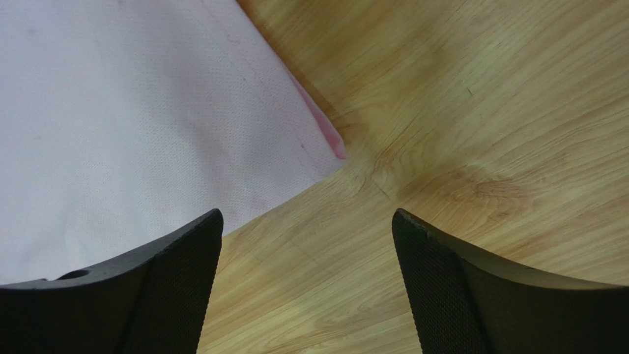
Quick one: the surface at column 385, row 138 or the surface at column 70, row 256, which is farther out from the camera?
surface at column 70, row 256
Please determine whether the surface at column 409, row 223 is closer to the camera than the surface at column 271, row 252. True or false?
true
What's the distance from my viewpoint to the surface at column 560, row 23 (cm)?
11.1
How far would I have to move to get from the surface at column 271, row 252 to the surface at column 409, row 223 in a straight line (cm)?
9.6
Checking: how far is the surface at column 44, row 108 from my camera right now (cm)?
17.0
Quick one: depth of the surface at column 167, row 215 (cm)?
19.5
